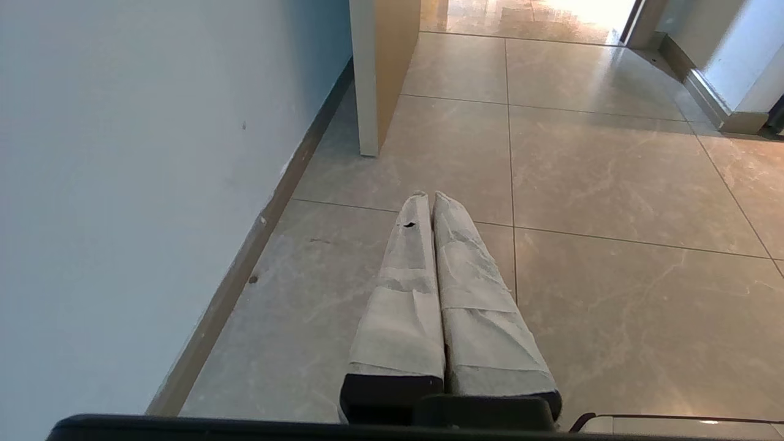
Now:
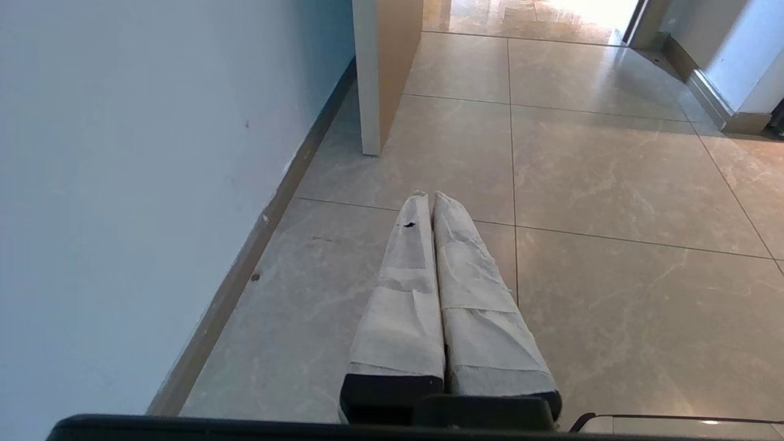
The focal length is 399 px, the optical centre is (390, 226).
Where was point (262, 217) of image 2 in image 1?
[260, 218]
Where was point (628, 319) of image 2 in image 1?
[627, 320]
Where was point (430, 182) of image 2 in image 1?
[428, 183]
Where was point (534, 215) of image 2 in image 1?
[532, 216]
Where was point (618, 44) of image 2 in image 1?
[616, 44]
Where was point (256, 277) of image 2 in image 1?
[254, 279]
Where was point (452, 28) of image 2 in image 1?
[449, 28]
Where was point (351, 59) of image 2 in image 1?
[349, 59]
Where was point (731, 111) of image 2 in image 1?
[729, 111]
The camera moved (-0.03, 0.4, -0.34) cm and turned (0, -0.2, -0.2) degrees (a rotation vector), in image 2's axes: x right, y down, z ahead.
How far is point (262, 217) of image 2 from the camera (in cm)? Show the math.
Same point in image 1: (260, 218)
Lens distortion: small
With the camera's turn undone = (260, 218) rotated by (0, 0.2, 0.2) degrees = (262, 218)
Shift in y = 218 - 217 = 1 px, too small to triangulate
Depth ~ 96.7 cm
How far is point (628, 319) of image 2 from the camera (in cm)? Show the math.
Same point in image 1: (627, 320)
Lens distortion: small
With the camera's turn undone = (627, 320) rotated by (0, 0.2, 0.2) degrees = (629, 321)
Shift in y = 321 - 319 = 2 px, too small to triangulate
Depth ~ 85.2 cm
